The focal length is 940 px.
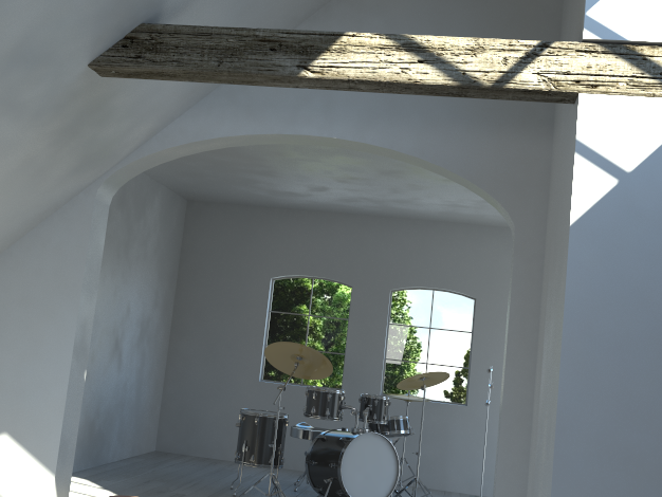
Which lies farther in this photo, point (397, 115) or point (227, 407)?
point (227, 407)

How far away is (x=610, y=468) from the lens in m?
4.00

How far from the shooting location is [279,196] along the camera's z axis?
10.1 meters

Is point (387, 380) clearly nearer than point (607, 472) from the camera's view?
No

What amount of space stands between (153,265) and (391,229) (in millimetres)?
2722

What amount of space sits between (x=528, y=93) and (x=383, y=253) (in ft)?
21.2

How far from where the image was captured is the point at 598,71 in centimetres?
424

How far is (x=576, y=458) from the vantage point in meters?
4.03

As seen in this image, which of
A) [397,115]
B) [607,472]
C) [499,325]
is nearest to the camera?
[607,472]

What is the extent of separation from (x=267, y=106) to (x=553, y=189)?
70.6 inches

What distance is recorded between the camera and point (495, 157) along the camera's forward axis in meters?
5.51

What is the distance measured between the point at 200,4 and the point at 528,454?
301 cm

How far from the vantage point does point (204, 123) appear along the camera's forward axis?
578cm

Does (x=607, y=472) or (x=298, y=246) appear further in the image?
(x=298, y=246)

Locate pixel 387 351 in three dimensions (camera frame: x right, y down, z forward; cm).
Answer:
(64, 116, 1069)

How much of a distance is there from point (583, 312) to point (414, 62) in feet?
4.46

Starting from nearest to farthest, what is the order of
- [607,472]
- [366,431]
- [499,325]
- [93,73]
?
[607,472] < [93,73] < [366,431] < [499,325]

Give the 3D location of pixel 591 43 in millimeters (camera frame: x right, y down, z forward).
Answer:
(1172, -922, 4258)

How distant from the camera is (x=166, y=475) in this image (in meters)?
8.99

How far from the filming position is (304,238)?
10878 mm

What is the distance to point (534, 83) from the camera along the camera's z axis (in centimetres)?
427

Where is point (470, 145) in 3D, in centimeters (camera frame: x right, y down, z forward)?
(82, -61, 554)

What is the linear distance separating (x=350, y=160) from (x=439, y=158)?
2376 mm
